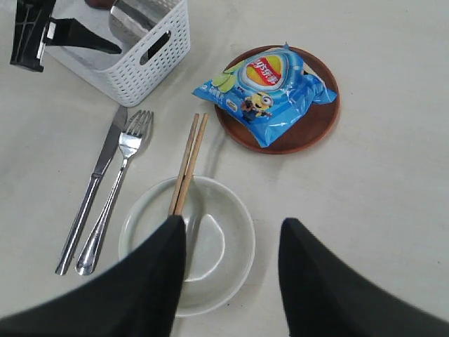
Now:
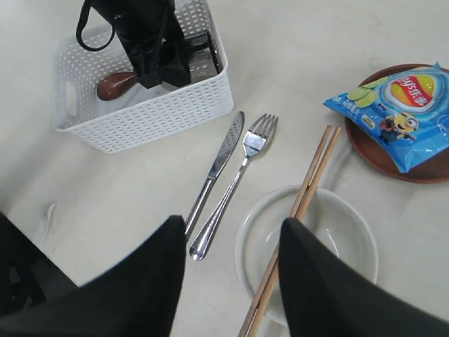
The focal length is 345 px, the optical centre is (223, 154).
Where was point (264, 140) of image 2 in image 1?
[139, 139]
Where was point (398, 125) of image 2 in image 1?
[256, 104]
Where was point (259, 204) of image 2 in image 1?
[140, 203]
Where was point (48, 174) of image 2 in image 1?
out of view
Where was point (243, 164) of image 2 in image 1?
[123, 166]
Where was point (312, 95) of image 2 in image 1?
[183, 86]
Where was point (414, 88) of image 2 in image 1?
[266, 69]
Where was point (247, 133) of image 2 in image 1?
[121, 134]
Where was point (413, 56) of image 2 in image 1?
[267, 39]
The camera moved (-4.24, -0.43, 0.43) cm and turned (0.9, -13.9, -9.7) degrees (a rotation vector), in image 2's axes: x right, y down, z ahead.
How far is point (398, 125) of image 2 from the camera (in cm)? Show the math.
In image 1: (256, 104)
Lens distortion: small
Corrected for the turn = (256, 104) rotated by (-0.9, 13.9, 9.7) degrees = (352, 121)
Shift in x = 352 - 398 = -46 px
Pixels from centre = 352 - 223 = 129 px
Depth = (focal length × move right - pixels from centre × move ahead) / shift = (345 × (-4.24) - 129 × 0.43) / (-46) = (-1462.8 - 55.47) / (-46) = -1518.27 / (-46) = 33.0 cm
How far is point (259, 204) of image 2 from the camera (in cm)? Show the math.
In image 1: (140, 203)
Lens distortion: small
Corrected for the turn = (140, 203) rotated by (-0.9, 13.9, 9.7) degrees = (218, 200)
Shift in x = 218 - 259 = -41 px
Pixels from centre = 218 - 223 = -5 px
Depth = (focal length × move right - pixels from centre × move ahead) / shift = (345 × (-4.24) - (-5) × 0.43) / (-41) = (-1462.8 - (-2.15)) / (-41) = -1460.65 / (-41) = 35.6 cm
